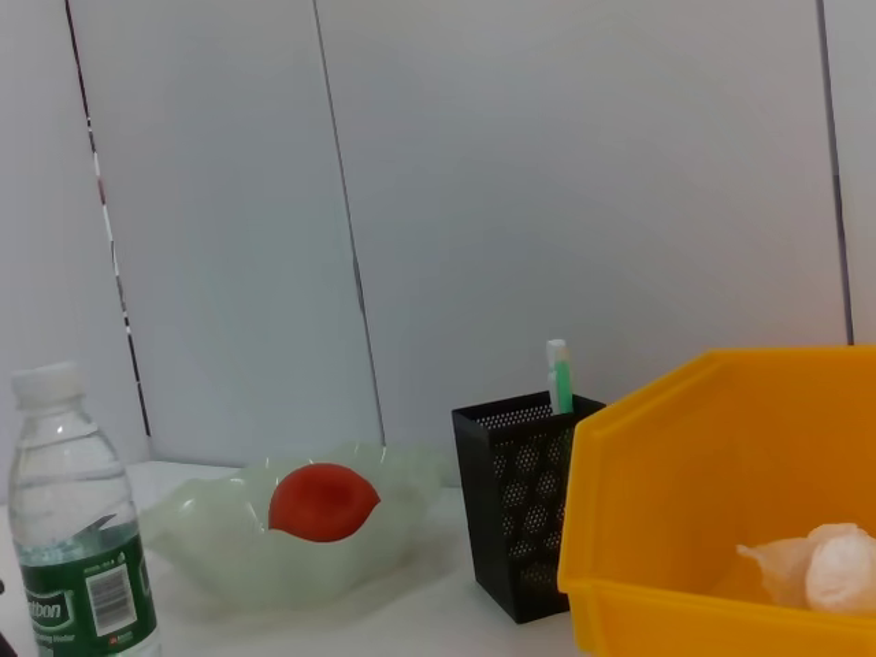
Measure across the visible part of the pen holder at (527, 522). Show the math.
Physical size ≈ 13.1 cm
Edge pixels: (525, 395), (556, 613)
Apparent size = √((556 - 525)² + (613 - 395)²) = 220 px
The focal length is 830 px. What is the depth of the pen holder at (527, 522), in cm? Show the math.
Distance = focal length × physical size / apparent size = 830 × 13.1 / 220 = 49.4 cm
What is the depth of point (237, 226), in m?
0.838
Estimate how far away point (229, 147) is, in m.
0.823
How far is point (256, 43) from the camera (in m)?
0.774
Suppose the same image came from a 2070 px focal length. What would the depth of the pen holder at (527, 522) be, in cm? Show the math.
Distance = focal length × physical size / apparent size = 2070 × 13.1 / 220 = 123.3 cm
